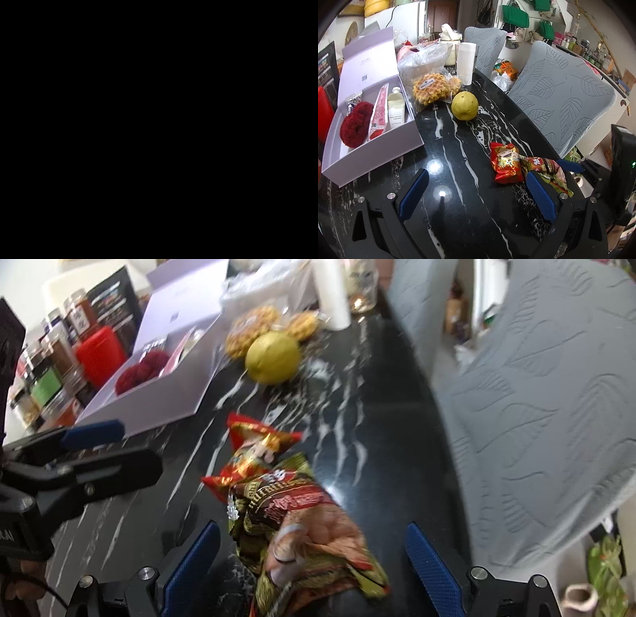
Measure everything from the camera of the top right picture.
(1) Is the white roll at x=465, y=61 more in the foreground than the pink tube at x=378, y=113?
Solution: nope
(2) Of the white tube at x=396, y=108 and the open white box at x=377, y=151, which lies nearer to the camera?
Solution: the open white box
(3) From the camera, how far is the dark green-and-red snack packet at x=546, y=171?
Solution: 136mm
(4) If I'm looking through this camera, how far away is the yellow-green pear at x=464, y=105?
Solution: 210mm
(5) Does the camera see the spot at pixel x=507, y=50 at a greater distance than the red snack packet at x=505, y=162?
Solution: yep
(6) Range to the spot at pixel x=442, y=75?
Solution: 266mm
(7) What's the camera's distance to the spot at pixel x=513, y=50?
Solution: 1680mm
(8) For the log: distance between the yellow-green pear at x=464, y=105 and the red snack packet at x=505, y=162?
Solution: 118mm
